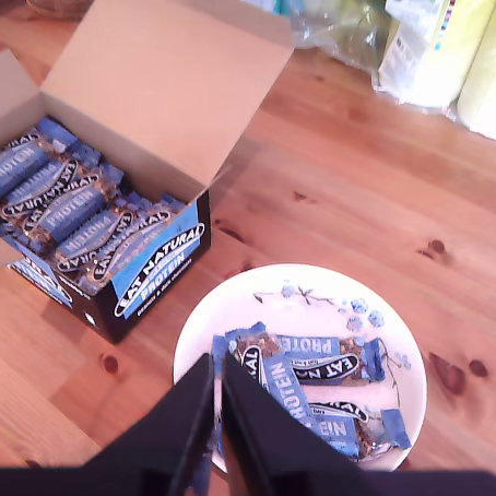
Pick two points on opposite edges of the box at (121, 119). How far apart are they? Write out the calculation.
Actual size ≈ 26.2 cm
Edges: (72, 38), (201, 253)
Size in pixels = √((201 − 72)² + (253 − 38)²) = 251 px
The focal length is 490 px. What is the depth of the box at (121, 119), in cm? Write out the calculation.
Depth = focal length × actual size / size in pixels = 490 × 26.2 / 251 = 51.1 cm
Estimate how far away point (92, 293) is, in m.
0.403
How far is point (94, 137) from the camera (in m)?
0.516
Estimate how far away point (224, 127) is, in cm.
44.0
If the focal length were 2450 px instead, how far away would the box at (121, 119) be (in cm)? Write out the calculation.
Depth = focal length × actual size / size in pixels = 2450 × 26.2 / 251 = 255.7 cm
